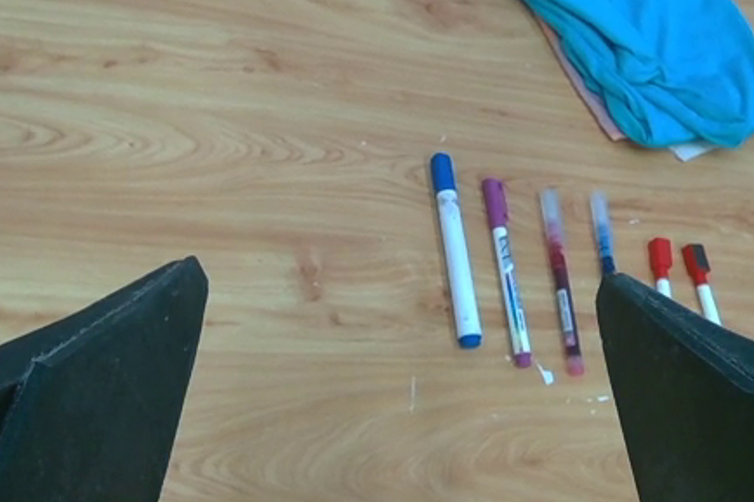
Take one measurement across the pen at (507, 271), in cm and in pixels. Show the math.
Physical size: about 14.1 cm
Opposite edges: (490, 177), (525, 367)
Size in pixels = sqrt((525 - 490)^2 + (367 - 177)^2) = 193 px
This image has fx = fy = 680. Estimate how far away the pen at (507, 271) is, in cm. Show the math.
Depth = focal length * physical size / size in pixels = 680 * 14.1 / 193 = 49.7 cm
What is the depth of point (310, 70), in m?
0.52
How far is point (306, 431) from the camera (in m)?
0.39
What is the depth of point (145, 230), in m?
0.42
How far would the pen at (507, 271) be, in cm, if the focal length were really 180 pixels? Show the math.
Depth = focal length * physical size / size in pixels = 180 * 14.1 / 193 = 13.2 cm
